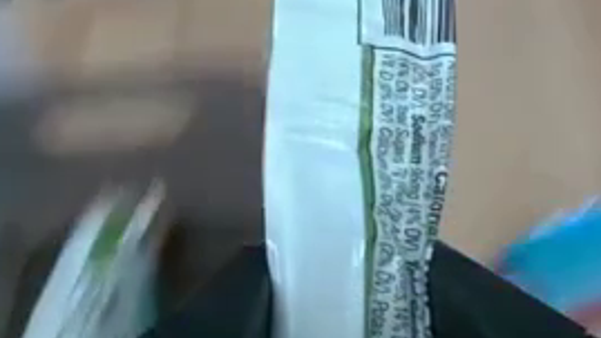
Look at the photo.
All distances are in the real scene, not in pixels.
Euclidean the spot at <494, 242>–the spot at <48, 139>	211 mm.
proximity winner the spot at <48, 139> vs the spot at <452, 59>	The spot at <452, 59>.
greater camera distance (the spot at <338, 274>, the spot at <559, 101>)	The spot at <559, 101>.
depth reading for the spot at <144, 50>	368 mm.
